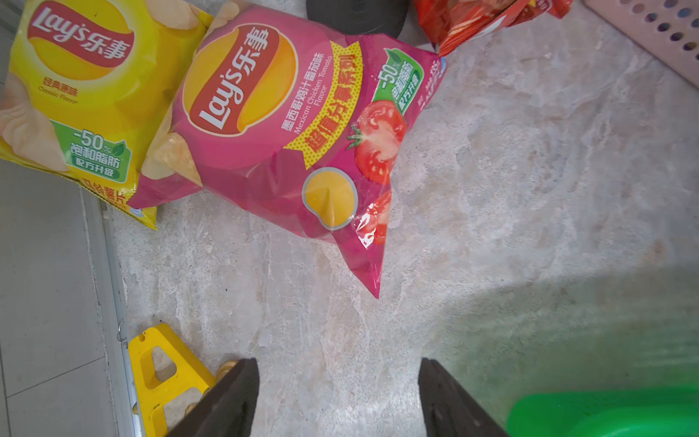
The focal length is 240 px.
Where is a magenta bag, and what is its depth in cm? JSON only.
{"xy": [272, 124], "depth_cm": 16.4}
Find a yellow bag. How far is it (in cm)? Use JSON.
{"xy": [75, 86], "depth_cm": 20.2}
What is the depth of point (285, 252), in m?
0.259
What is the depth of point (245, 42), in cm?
17.6
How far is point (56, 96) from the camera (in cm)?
20.2
